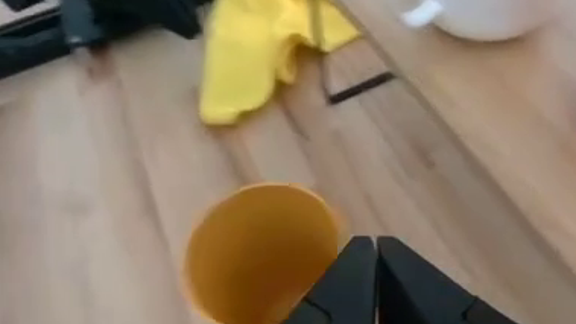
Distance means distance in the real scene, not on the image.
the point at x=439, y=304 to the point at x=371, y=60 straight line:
46.1 centimeters
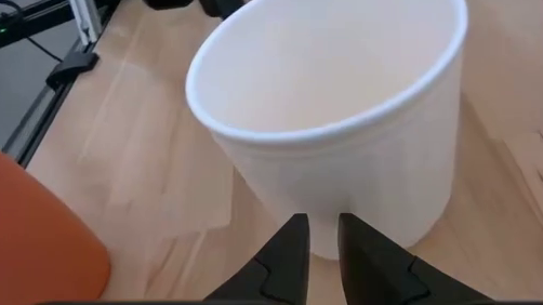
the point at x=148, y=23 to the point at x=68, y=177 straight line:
22.4 centimeters
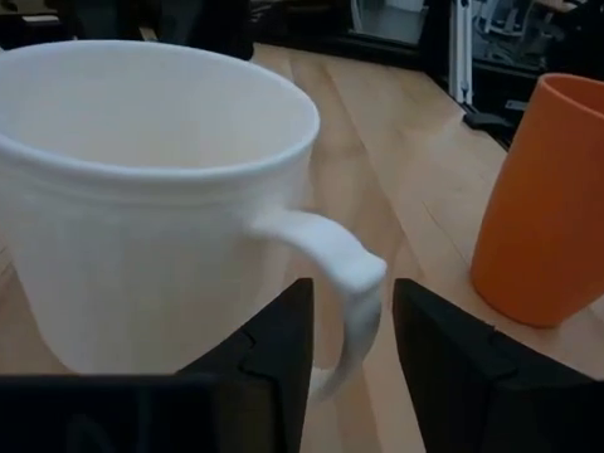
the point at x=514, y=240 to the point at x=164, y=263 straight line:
15.0 centimeters
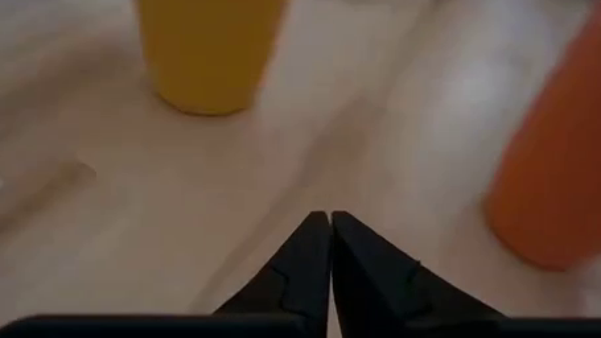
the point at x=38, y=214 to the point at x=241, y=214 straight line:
8.0 centimeters
